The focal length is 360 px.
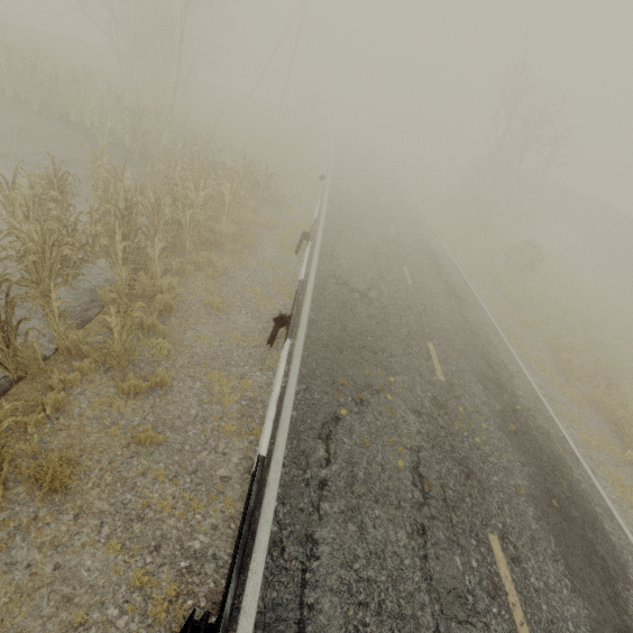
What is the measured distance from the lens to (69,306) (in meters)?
6.91

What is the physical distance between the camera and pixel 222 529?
467cm

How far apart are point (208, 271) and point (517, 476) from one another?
8192 mm

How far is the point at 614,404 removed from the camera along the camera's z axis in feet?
36.6

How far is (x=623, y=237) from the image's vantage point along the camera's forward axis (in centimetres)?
3304

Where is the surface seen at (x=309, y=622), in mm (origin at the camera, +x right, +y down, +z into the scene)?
(-88, 3389, 4143)

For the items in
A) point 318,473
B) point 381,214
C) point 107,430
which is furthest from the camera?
point 381,214

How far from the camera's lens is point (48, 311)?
563 centimetres

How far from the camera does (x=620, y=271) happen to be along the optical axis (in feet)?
108

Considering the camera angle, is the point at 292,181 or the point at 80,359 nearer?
the point at 80,359

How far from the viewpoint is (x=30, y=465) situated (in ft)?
13.1

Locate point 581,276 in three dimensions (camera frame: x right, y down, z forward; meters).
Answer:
(19.70, -3.03, 26.93)

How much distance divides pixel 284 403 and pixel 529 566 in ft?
14.9

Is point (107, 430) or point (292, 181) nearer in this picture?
point (107, 430)

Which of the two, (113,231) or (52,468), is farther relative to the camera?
(113,231)

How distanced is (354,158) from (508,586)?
1293 inches

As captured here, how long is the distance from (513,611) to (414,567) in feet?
4.80

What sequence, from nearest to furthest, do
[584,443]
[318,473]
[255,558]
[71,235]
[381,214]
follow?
[255,558] < [318,473] < [71,235] < [584,443] < [381,214]

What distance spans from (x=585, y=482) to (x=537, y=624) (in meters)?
4.25

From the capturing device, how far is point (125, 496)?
4.55 m

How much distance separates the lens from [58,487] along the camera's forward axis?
14.0ft

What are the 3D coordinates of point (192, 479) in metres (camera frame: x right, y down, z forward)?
(-1.72, 2.24, 5.03)
